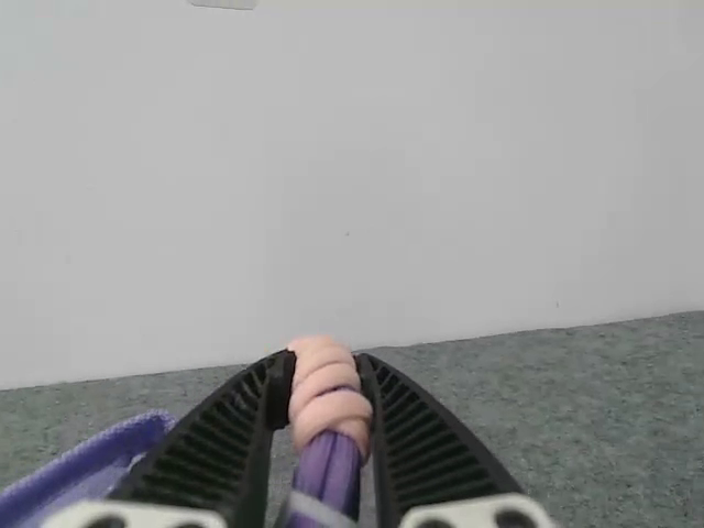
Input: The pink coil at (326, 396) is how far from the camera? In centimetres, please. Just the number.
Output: 10.5
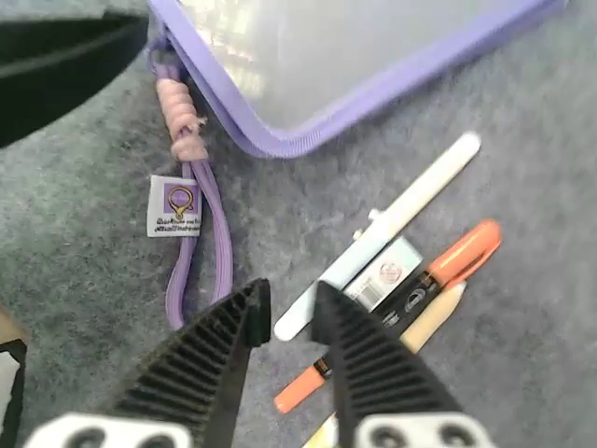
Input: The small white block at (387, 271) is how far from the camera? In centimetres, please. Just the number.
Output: 20.1
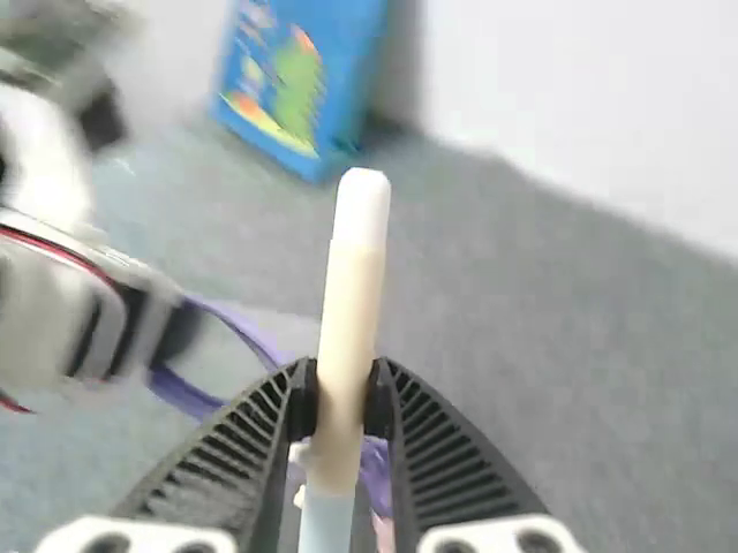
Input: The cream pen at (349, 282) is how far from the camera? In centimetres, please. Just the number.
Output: 12.3
